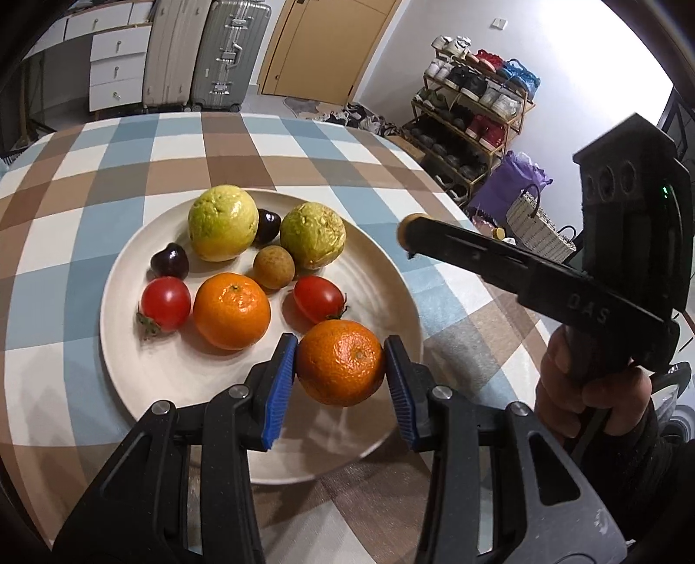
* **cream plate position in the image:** [373, 277]
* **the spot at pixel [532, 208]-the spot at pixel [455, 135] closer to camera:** the spot at pixel [532, 208]
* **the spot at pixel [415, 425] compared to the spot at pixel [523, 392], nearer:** the spot at pixel [415, 425]
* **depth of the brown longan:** 157 mm
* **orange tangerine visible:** Y
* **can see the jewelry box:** N
